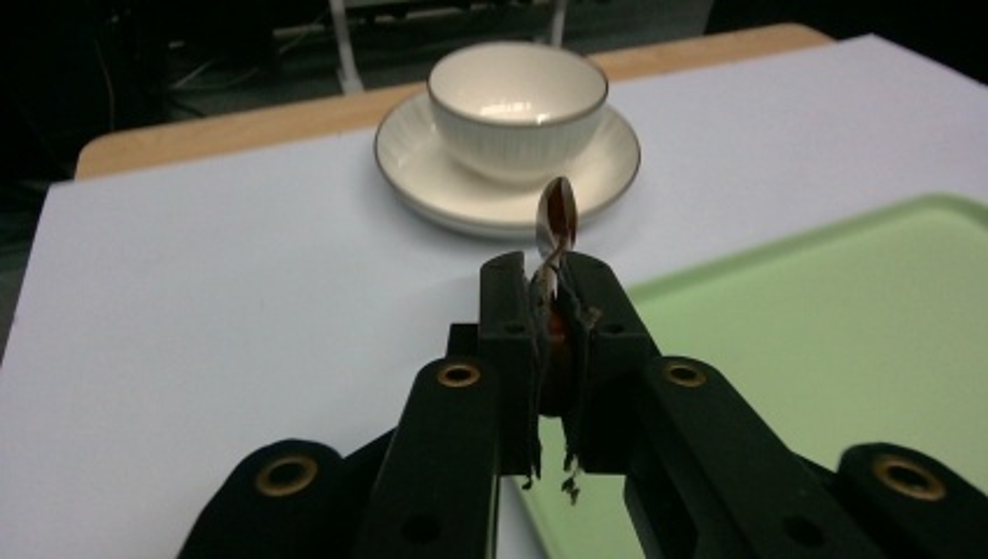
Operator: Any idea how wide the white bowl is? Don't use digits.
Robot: Four inches.
